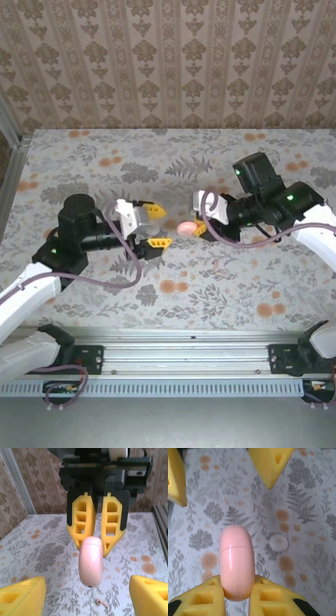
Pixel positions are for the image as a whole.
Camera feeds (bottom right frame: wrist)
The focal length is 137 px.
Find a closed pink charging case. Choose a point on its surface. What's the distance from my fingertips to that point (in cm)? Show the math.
Where the fingertips would meet: pixel (236, 584), depth ≈ 9.3 cm
Closed pink charging case: pixel (236, 563), depth ≈ 7.1 cm
Forward = object depth − fingertip depth = 7.1 − 9.3 = -2.2 cm
Right of the fingertips ≈ 0.0 cm
Down from the fingertips ≈ -1.9 cm
Straight-line distance = √(forward² + right² + down²) = √((-2.2)² + 0.0² + (-1.9)²) = 2.9 cm
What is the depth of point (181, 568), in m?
0.32
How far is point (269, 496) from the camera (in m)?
0.44
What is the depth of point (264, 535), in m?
0.38
